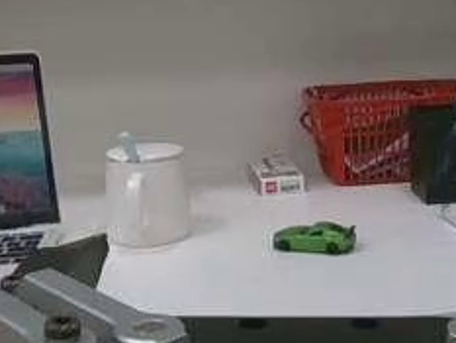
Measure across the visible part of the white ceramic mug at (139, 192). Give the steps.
Actual size ≈ 8.5 cm
Edges: (106, 192), (186, 192)
Size in pixels = 186 - 106 = 80 px
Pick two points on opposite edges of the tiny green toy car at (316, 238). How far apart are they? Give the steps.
Actual size ≈ 8.0 cm
Edges: (274, 238), (355, 238)
Size in pixels = 355 - 274 = 81 px
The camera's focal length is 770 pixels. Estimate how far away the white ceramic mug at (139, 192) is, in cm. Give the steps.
Distance = focal length · actual size / size in pixels = 770 · 8.5 / 80 = 81.8 cm
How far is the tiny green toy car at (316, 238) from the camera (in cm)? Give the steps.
Distance = focal length · actual size / size in pixels = 770 · 8.0 / 81 = 76.0 cm
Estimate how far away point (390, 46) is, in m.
1.172
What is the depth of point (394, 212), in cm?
88.8
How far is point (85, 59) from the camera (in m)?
1.145
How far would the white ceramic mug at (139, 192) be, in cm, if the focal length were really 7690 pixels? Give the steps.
Distance = focal length · actual size / size in pixels = 7690 · 8.5 / 80 = 817.1 cm
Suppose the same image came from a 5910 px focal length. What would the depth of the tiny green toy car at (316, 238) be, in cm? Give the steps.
Distance = focal length · actual size / size in pixels = 5910 · 8.0 / 81 = 583.7 cm
